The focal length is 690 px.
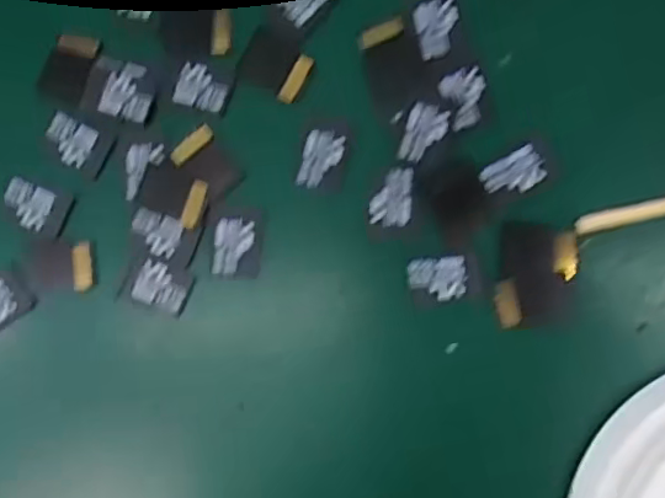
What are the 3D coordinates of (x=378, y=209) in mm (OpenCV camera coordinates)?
(9, -8, 138)

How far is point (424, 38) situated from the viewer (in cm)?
13.9

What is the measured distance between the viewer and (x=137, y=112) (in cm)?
14.3

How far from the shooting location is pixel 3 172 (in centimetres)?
14.7

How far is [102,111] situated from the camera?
144mm

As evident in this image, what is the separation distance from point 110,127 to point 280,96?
36mm

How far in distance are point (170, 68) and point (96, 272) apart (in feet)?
0.148

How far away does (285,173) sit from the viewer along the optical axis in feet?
0.462

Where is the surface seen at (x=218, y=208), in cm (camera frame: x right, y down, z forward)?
(-2.3, -0.8, 14.1)

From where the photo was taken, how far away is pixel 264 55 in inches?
5.59

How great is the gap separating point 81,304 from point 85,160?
30 mm

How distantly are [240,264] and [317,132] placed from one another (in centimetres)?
3.1

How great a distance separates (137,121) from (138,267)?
30mm

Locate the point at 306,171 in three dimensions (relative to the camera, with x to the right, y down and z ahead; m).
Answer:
(-0.005, -0.016, 0.140)

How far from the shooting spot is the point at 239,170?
14.2 cm

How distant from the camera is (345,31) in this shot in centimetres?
14.1

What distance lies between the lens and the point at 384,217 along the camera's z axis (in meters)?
0.138

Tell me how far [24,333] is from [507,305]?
100 millimetres
